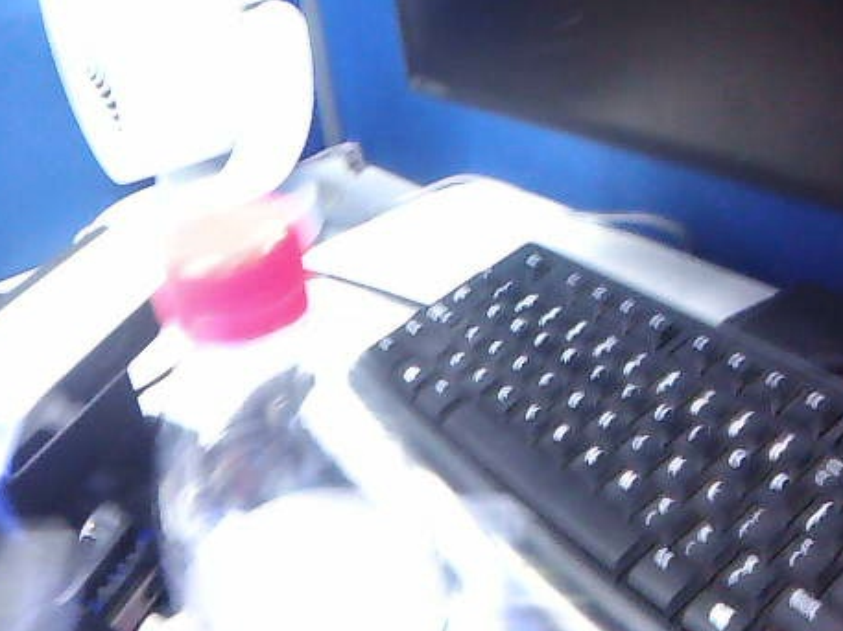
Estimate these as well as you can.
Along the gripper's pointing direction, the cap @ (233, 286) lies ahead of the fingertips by 0.07 m.
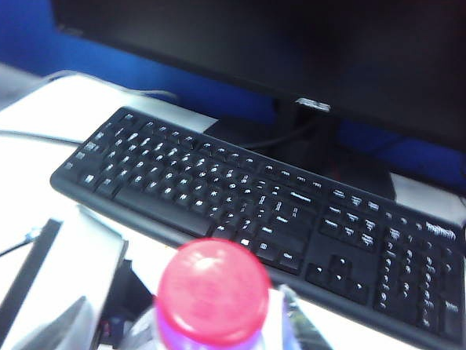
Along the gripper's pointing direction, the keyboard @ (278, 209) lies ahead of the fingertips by 0.25 m.
